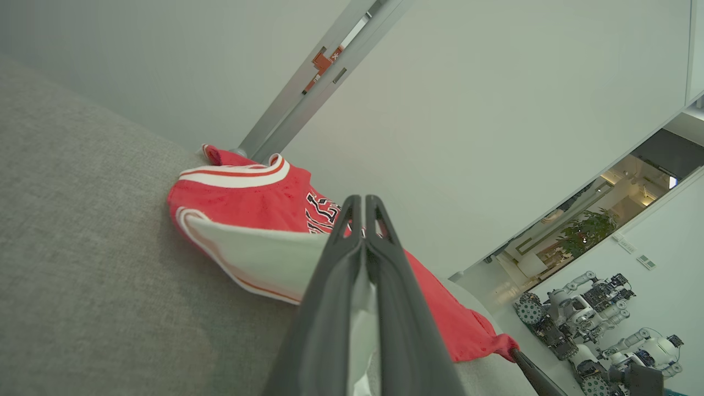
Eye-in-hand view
From the viewpoint of this photo, the garment at (258, 198) is 24.5 centimeters away.
Between the surface at (535, 34) and the surface at (607, 290), the one that comes first in depth is the surface at (535, 34).
The surface at (598, 319) sits 253.5 centimeters from the camera.
From the viewpoint of this photo, the surface at (367, 105) is 57.5 centimeters away.
Along the camera's viewing axis, the surface at (535, 212) is 99.4 centimeters out.
For the surface at (357, 135) versus the surface at (58, 352), the deeper object is the surface at (357, 135).
The segment joining the surface at (598, 319) and the garment at (258, 198) has a length of 363.1 centimeters.
From the surface at (357, 135) to the surface at (535, 34) it is 44.9 centimeters.
